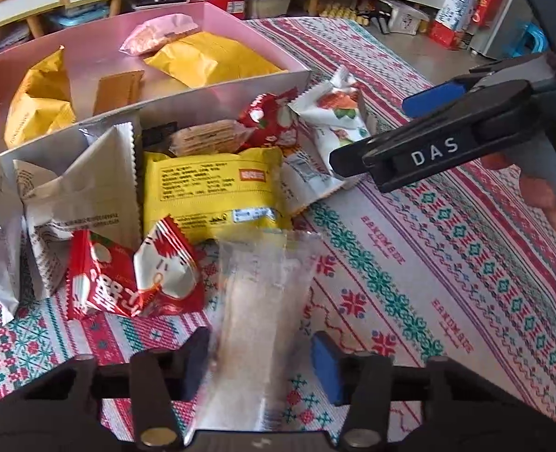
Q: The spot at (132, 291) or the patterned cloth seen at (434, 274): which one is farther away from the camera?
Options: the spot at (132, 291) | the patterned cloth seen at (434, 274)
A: the patterned cloth seen at (434, 274)
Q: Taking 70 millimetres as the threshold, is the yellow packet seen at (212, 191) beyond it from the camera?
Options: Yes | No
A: Yes
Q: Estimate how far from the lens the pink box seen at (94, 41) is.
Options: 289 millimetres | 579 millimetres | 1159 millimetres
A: 289 millimetres
